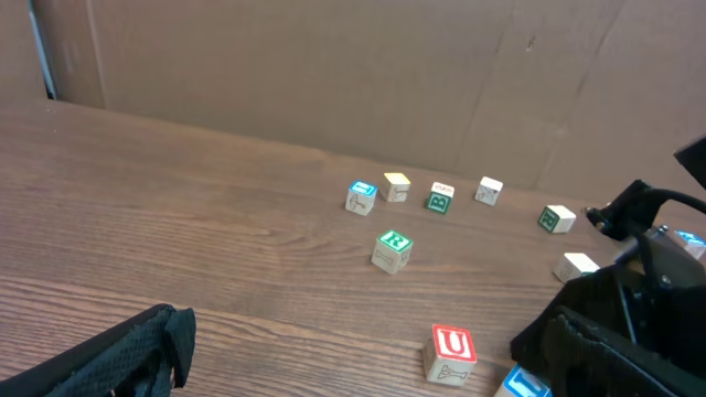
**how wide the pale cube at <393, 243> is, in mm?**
38 millimeters

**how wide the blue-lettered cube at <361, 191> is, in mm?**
35 millimeters

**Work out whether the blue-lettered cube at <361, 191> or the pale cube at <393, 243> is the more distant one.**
the blue-lettered cube

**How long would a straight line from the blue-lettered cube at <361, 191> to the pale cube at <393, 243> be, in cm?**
10.2 centimeters

